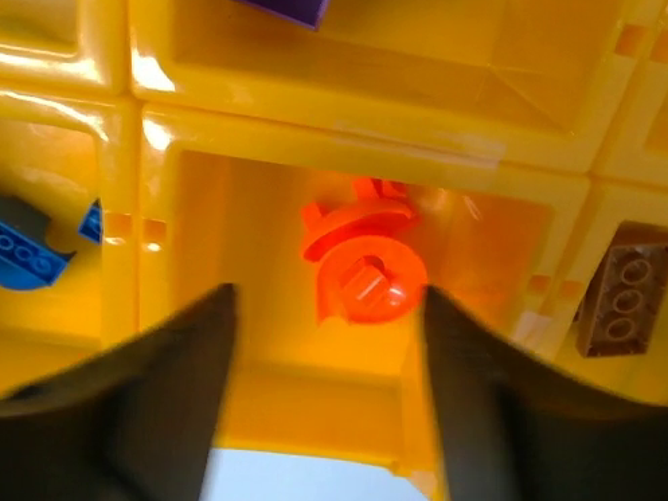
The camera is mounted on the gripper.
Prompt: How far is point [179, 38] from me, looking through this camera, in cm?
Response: Somewhere near 12.4 centimeters.

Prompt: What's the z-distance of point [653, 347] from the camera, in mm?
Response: Around 258 millimeters.

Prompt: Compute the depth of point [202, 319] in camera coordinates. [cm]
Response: It's about 11.6 centimeters away.

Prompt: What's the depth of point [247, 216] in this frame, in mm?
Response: Maybe 225 millimeters.

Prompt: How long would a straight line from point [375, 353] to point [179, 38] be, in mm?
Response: About 185 millimeters, straight-line.

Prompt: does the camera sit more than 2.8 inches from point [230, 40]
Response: Yes.

